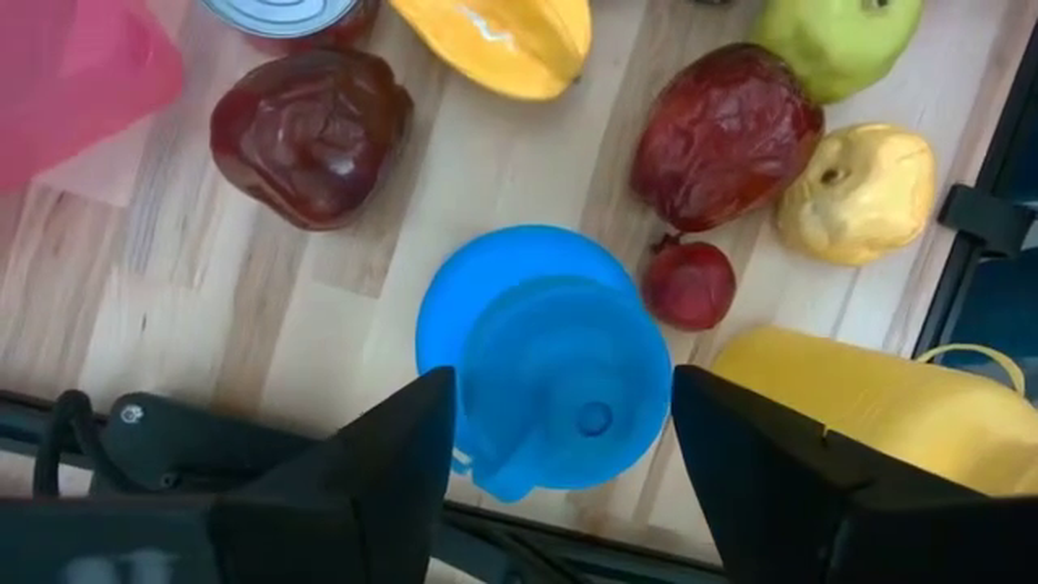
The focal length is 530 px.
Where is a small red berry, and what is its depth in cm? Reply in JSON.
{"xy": [690, 283], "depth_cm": 26.2}
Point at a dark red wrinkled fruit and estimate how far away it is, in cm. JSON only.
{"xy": [310, 132], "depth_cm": 20.5}
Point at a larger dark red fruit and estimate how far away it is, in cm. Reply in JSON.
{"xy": [725, 133], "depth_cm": 23.3}
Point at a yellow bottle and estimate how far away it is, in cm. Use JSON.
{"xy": [884, 412], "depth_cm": 19.2}
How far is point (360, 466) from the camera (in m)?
0.06
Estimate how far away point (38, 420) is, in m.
0.25
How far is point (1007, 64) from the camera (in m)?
0.32
